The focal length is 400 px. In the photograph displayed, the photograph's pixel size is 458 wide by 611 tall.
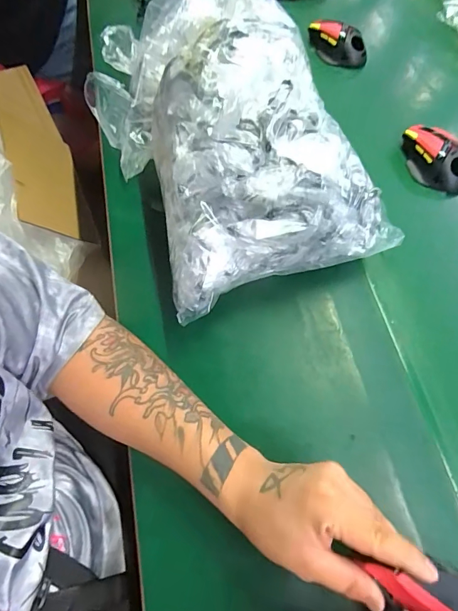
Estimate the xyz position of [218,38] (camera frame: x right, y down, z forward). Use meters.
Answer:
(-0.011, -0.281, 0.414)

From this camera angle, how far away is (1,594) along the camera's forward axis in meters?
0.295

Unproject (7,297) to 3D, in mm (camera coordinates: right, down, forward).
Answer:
(-175, -7, 323)

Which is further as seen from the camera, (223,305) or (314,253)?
(223,305)

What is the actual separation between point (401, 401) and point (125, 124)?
1.643 feet

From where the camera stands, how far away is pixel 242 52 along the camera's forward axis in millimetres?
410

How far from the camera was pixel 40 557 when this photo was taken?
334 millimetres

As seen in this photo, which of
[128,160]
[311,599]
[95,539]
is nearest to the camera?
[311,599]

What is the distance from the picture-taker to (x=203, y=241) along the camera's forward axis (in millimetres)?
392

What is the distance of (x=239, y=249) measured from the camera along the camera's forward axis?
400mm

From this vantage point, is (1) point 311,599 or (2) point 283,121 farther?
(2) point 283,121

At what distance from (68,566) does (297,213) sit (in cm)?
38.9

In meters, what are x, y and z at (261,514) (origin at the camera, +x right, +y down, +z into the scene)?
(0.025, 0.160, 0.307)

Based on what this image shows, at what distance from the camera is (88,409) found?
1.274 ft

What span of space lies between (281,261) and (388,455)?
22.2 cm

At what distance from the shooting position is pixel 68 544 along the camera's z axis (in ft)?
1.234

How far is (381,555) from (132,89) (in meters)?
0.620

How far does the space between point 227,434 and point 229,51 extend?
0.386m

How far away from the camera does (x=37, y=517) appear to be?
333mm

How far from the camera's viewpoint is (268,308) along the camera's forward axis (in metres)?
0.469

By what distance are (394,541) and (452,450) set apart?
0.544 ft

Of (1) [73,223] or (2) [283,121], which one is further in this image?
(1) [73,223]

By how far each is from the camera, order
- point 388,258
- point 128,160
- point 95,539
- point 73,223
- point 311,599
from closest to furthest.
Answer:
point 311,599 < point 95,539 < point 388,258 < point 128,160 < point 73,223
